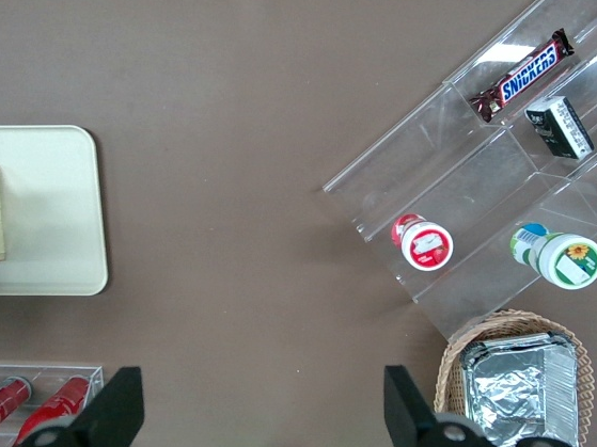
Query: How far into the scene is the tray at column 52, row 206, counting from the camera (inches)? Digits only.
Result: 24.2
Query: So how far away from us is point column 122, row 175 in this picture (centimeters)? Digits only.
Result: 60.4
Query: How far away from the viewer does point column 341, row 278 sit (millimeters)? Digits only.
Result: 629
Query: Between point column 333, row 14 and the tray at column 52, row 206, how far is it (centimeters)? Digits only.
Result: 47.6
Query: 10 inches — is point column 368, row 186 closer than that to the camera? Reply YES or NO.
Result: NO
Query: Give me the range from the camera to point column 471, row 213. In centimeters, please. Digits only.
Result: 60.8
